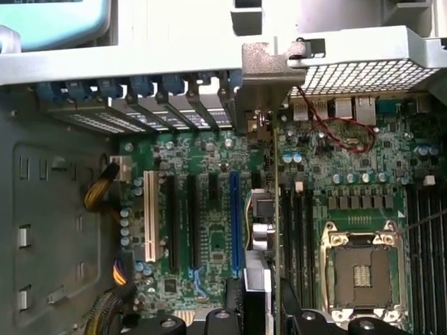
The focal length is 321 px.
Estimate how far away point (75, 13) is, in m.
0.308
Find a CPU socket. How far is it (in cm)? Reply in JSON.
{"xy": [363, 275], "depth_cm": 29.5}
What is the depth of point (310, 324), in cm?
9.2
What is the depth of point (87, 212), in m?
0.273
